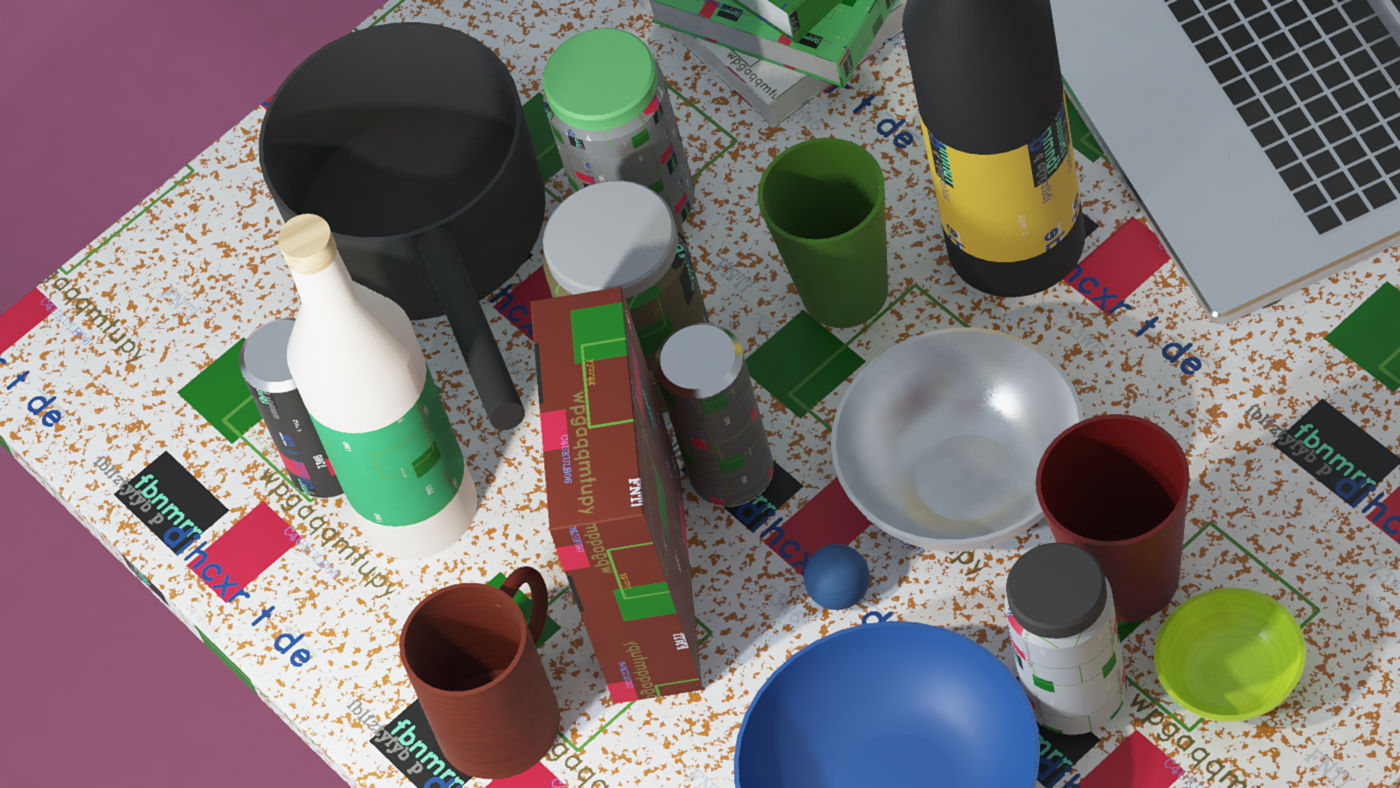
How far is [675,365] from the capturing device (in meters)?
2.572

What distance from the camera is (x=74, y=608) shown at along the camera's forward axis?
3.581 metres

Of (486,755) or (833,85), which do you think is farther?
(833,85)

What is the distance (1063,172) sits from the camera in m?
2.643

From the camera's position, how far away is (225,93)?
3.843 meters

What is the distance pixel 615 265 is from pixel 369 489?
20.1cm

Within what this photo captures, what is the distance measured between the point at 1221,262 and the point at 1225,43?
0.168m

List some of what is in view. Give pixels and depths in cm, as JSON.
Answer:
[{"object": "mug", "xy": [483, 675], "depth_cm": 263.1}]

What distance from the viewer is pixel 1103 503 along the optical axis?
2.588 metres

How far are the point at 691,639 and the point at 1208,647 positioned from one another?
306 millimetres

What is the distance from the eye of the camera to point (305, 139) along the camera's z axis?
111.25 inches

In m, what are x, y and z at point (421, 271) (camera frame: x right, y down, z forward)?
(-0.175, -0.077, 2.736)

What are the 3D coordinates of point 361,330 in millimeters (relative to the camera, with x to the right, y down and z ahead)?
(-195, -37, 2512)

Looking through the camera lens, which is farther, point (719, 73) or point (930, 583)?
point (719, 73)

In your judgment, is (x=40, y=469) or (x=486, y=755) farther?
(x=40, y=469)

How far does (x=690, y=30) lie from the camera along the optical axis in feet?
9.301

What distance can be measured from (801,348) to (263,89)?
1225 mm

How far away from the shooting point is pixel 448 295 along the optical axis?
2661mm
